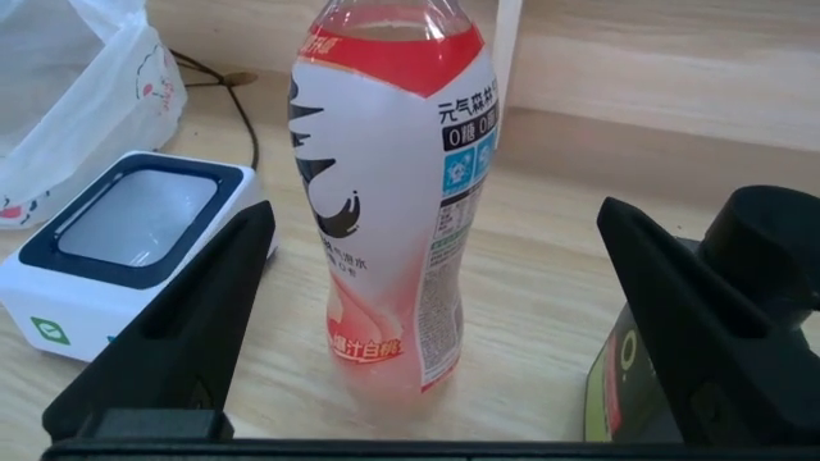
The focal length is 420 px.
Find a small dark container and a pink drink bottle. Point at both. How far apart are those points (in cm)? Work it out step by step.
Small dark container: at (769, 243), depth ≈ 11.0 cm
Pink drink bottle: at (383, 192), depth ≈ 11.5 cm
Offset in the image plane ≈ 10.3 cm
Depth offset = 11.5 - 11.0 = 0.5 cm
Straight-line distance = √(offset in the image plane² + depth offset²) = √(10.3² + 0.5²) = 10.3 cm
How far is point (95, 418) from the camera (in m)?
0.060
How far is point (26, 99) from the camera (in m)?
0.470
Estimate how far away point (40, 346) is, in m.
0.230
